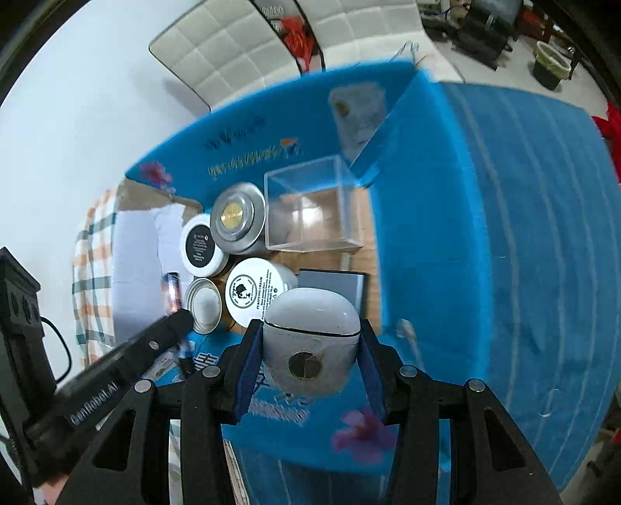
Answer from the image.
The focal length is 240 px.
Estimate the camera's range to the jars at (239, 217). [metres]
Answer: Approximately 0.226 metres.
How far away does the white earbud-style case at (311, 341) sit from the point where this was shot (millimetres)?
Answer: Approximately 99 millimetres.
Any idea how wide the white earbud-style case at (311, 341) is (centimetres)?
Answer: Approximately 4.3 centimetres.
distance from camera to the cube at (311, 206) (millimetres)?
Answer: Approximately 252 millimetres.
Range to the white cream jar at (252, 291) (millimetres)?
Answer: Approximately 234 millimetres.
